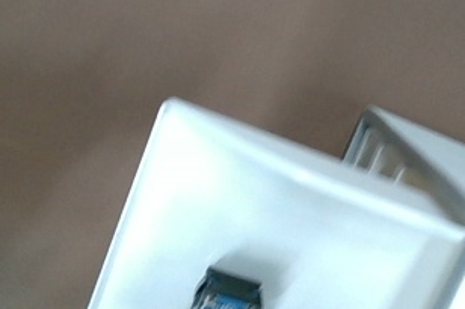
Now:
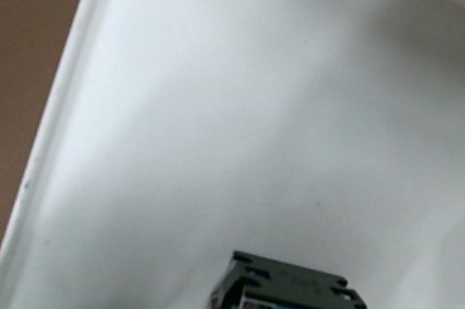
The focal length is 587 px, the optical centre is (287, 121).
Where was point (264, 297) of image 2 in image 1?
[214, 290]
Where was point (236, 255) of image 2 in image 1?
[209, 269]
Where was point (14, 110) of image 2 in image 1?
[102, 148]
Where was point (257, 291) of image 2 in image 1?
[211, 288]
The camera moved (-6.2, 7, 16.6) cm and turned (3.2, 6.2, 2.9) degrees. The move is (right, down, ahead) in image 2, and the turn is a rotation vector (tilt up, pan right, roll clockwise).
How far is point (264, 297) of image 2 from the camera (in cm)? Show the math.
Same point in image 1: (214, 290)
Lens distortion: small
Corrected for the turn = (214, 290) rotated by (-3.2, -6.2, -2.9) degrees = (156, 335)
Parallax in x = 156 - 264 = -108 px
Pixels from centre = 156 - 287 = -131 px
Depth = (focal length * move right - pixels from centre * move ahead) / parallax = (587 * (-6.2) - (-131) * 16.6) / (-108) = (-3639.4 - (-2174.6)) / (-108) = -1464.8 / (-108) = 13.6 cm
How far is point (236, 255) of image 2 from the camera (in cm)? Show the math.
Same point in image 1: (209, 269)
Lens distortion: small
Corrected for the turn = (209, 269) rotated by (-3.2, -6.2, -2.9) degrees = (150, 313)
Parallax in x = 150 - 236 = -86 px
Pixels from centre = 150 - 287 = -137 px
Depth = (focal length * move right - pixels from centre * move ahead) / parallax = (587 * (-6.2) - (-137) * 16.6) / (-86) = (-3639.4 - (-2274.2)) / (-86) = -1365.2 / (-86) = 15.9 cm
